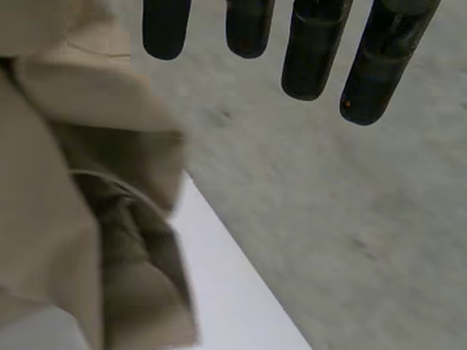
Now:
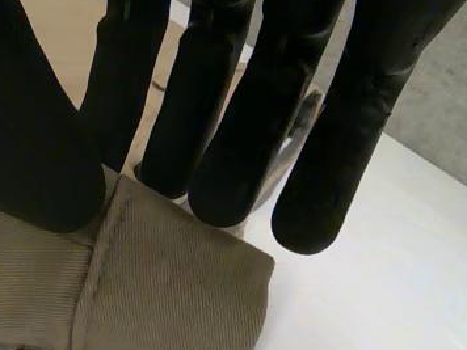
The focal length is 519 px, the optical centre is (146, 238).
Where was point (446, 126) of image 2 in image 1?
[257, 214]
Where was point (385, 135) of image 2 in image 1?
[205, 203]
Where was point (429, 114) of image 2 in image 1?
[247, 198]
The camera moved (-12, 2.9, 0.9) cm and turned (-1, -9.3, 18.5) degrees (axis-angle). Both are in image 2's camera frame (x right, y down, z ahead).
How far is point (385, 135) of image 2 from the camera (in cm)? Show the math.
Match in image 1: (205, 203)
Lens distortion: small
With the camera's turn undone = (205, 203) rotated by (1, 9.3, -18.5) degrees = (275, 162)
Disparity in x = 275 − 385 = -110 px
Pixels from centre = 275 − 146 = 129 px
Depth = (focal length × move right − pixels from centre × move ahead) ÷ disparity = (519 × (-12) − 129 × 0.9) ÷ (-110) = (-6228 − 116.1) ÷ (-110) = -6344.1 ÷ (-110) = 57.7 cm
